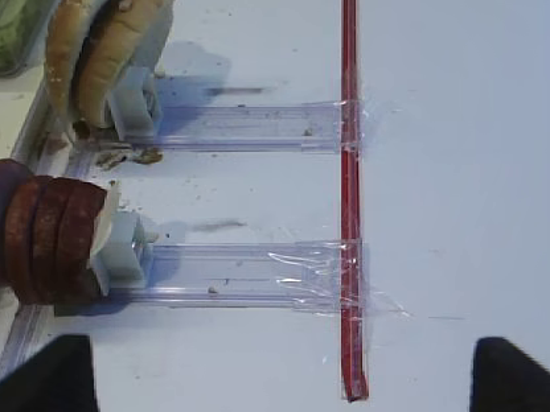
Input: Check whether the spot at pixel (17,127) lies at a greater depth than the spot at pixel (267,349). Reply YES or NO.
Output: YES
Input: The meat patties at (28,238) is how far from the camera (cm)?
Output: 29.7 cm
Input: Please report the distance between the lens and the spot at pixel (333,285). Give it in cm.
Output: 33.5 cm
Input: Estimate how far from the lens the spot at pixel (466,119) is. Give it in cm.
Output: 40.0 cm
Input: Which one is closer to the lens, the spot at pixel (69,355) or the spot at pixel (81,300), in this image?
Output: the spot at pixel (69,355)
Input: Quick one: depth of the spot at pixel (183,137) (cm)?
Output: 40.7 cm
